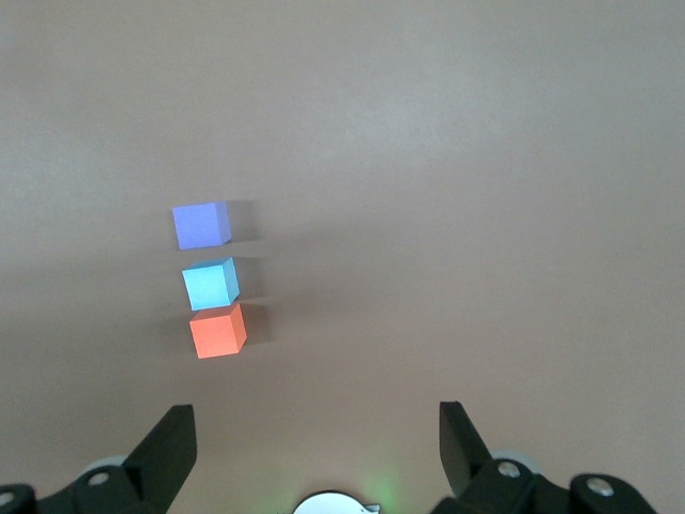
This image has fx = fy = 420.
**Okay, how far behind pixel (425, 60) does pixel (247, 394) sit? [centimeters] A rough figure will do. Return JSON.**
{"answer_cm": 11}

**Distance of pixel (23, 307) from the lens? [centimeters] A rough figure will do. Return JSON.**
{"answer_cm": 66}

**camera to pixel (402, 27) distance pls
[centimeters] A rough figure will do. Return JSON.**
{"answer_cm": 58}

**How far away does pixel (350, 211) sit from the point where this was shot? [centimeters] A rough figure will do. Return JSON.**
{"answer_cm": 64}

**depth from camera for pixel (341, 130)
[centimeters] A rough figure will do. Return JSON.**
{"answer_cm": 61}

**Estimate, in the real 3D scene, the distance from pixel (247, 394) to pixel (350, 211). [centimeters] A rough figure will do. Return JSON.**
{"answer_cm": 36}

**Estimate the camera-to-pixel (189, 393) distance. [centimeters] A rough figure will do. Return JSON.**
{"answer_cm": 70}

